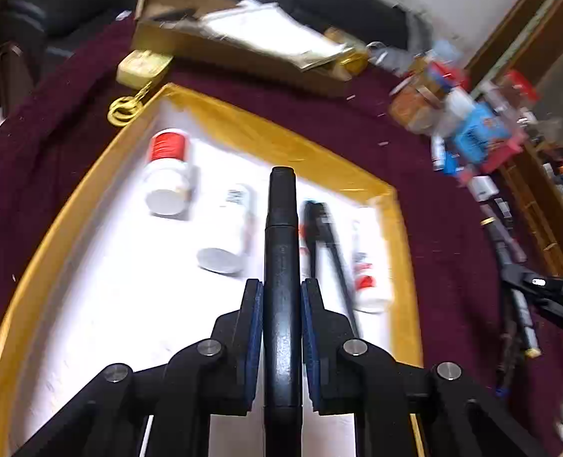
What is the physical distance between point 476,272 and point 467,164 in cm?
27.1

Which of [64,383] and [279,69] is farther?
[279,69]

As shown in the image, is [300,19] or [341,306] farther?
[300,19]

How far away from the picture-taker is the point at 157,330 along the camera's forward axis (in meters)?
0.156

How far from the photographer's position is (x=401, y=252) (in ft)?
0.773

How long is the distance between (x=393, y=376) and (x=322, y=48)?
0.443 meters

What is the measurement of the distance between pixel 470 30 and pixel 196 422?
2201mm

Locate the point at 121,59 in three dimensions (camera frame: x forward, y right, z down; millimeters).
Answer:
(255, -167, -173)

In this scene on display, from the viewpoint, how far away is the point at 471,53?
1.505 meters

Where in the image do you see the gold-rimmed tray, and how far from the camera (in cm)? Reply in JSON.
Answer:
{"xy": [46, 241], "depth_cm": 11.4}

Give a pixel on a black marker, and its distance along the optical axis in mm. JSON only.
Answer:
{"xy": [281, 231], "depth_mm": 130}

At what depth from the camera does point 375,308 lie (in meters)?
0.224

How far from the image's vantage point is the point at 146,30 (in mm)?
250

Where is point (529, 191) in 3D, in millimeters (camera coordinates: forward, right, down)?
(946, 1004, -132)

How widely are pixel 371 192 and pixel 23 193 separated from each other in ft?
0.947

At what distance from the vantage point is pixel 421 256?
1.033ft

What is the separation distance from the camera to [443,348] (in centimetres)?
25.4

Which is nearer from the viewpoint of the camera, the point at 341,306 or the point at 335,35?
the point at 341,306

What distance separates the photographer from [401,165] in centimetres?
40.9
